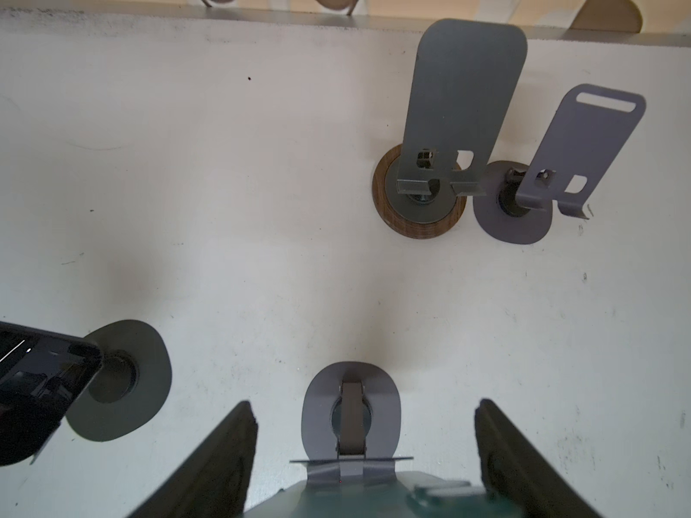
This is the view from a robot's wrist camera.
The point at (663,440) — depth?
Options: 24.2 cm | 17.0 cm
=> 24.2 cm
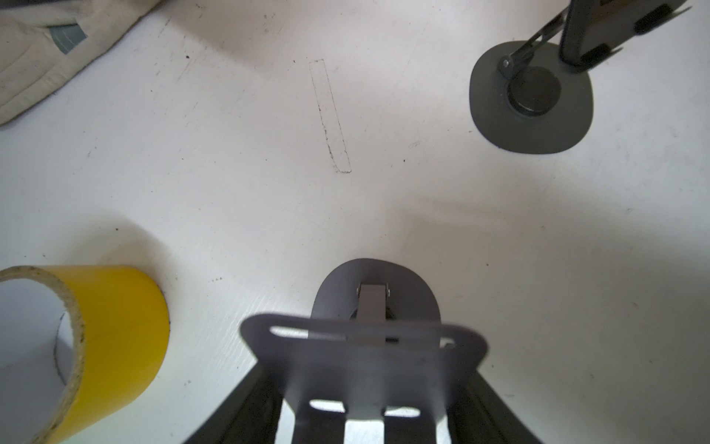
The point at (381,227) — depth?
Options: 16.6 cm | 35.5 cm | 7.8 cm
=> 16.6 cm
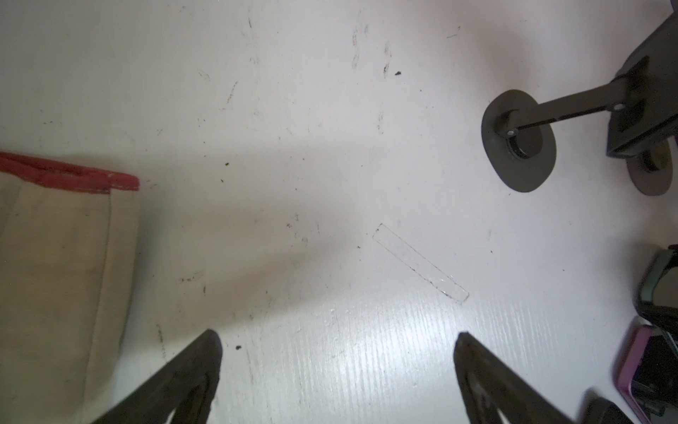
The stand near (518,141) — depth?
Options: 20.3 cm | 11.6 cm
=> 20.3 cm
